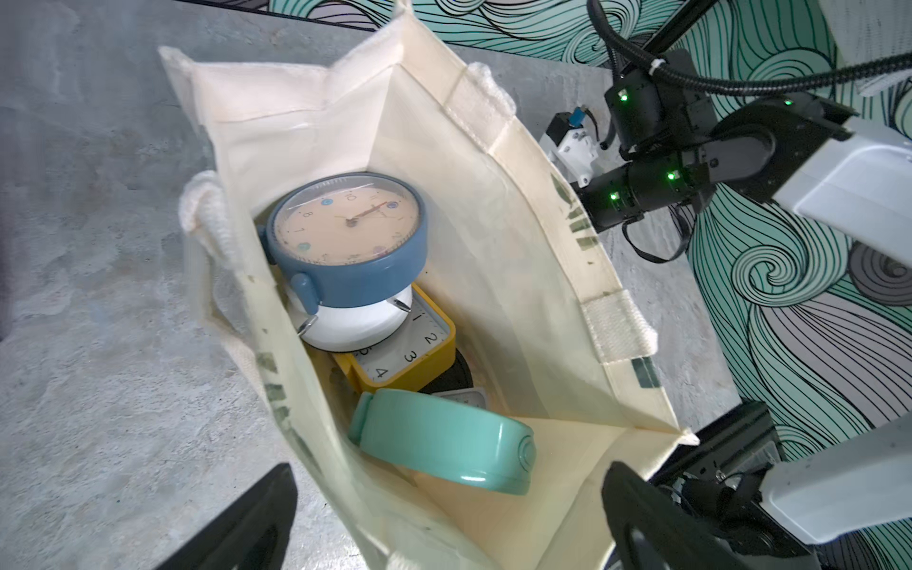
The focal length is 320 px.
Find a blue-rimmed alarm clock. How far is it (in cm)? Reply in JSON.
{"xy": [343, 236], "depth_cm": 23.8}
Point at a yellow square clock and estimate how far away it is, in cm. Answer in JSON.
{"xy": [416, 353], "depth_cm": 29.5}
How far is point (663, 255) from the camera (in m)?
0.63
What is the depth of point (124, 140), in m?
0.34
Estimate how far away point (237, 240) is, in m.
0.12
